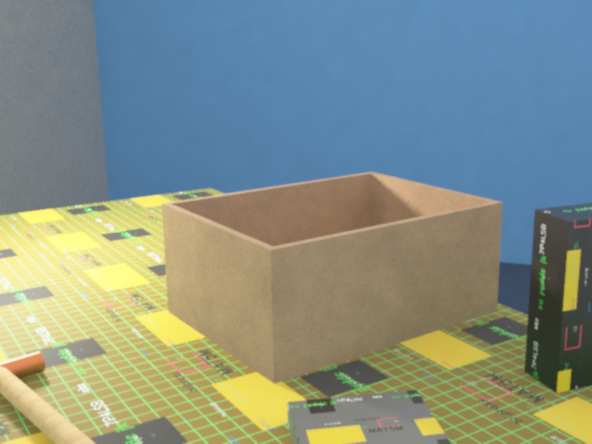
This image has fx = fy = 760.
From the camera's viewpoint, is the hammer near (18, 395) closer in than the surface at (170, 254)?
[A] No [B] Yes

B

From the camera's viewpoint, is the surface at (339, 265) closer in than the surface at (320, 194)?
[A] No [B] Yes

B

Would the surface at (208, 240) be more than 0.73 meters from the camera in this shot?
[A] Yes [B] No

A

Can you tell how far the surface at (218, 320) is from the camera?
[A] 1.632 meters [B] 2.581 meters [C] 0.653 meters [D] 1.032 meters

D

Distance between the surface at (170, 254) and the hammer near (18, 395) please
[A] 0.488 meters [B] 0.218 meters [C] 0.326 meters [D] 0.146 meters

C

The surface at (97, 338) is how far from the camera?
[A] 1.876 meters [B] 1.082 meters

B

